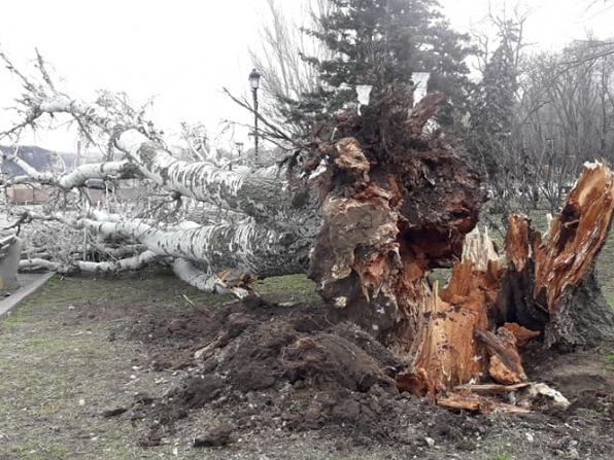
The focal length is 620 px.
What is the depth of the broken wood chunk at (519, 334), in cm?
412.5
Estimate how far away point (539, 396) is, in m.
3.215
